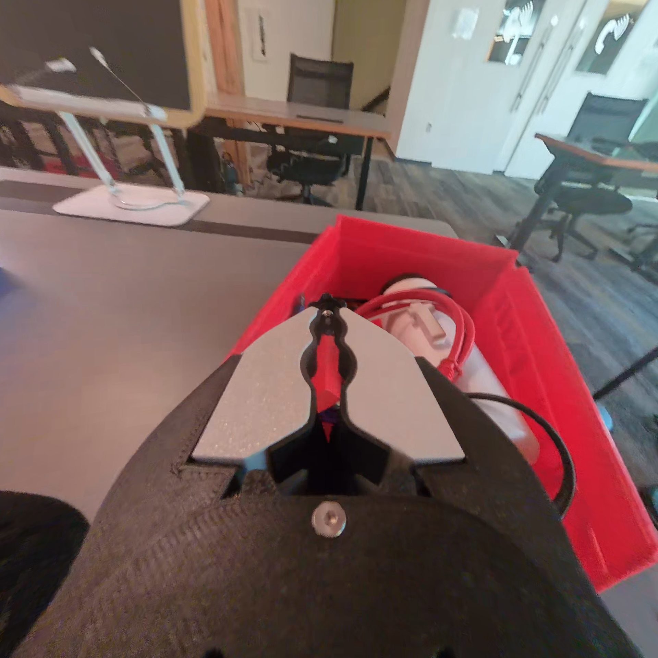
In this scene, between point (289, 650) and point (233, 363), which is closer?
point (289, 650)

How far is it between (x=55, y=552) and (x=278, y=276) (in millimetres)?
336

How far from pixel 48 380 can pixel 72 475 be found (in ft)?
0.342

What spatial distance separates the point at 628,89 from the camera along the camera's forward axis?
11.456 ft

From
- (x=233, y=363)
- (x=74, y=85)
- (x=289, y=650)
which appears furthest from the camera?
(x=74, y=85)

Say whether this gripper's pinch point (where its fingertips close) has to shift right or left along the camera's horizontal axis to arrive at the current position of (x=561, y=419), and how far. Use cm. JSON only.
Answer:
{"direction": "right", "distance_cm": 14.8}

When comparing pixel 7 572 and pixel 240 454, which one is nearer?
pixel 240 454

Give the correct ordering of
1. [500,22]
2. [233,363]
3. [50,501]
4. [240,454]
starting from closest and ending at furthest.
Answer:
[240,454] < [233,363] < [50,501] < [500,22]

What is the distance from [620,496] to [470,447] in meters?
0.131

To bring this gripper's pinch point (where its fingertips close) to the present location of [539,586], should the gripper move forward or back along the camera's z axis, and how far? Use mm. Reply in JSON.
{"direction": "back", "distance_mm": 102}

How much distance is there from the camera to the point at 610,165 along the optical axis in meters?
1.512

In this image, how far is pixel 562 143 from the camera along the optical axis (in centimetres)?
168.2

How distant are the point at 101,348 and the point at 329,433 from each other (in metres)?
0.247

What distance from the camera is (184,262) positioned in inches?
16.14

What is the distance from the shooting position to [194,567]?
44mm

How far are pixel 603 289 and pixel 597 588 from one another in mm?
2603

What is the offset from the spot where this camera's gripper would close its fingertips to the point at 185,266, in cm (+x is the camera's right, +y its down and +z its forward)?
(-21.0, -8.3, 25.9)

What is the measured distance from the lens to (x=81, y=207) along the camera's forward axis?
49.6 cm

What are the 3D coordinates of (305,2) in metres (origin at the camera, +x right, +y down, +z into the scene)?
(-0.400, -5.549, 4.698)

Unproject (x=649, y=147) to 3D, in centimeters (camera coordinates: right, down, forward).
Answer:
(189.9, -107.3, 163.5)

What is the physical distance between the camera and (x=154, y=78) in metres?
0.393

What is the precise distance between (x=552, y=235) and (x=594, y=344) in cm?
126.8

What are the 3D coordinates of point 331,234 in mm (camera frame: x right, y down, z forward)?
(3, -107, 313)

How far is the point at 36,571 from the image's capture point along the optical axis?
0.148 metres

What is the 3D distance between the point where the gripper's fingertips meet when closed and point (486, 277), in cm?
27.0

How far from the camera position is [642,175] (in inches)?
60.46
